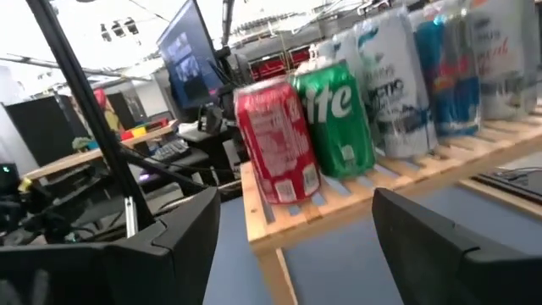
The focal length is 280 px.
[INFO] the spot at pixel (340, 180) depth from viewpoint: 0.30m.
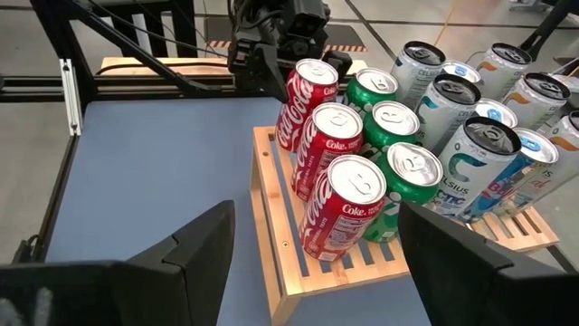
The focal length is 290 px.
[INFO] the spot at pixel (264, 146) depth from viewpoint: 0.44m.
